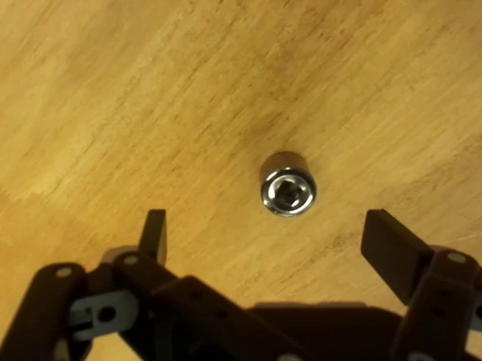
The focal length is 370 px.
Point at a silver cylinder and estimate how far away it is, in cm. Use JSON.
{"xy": [288, 186], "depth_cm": 18.1}
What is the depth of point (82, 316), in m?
0.11
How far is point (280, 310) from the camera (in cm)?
9.6
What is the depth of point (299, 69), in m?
0.18
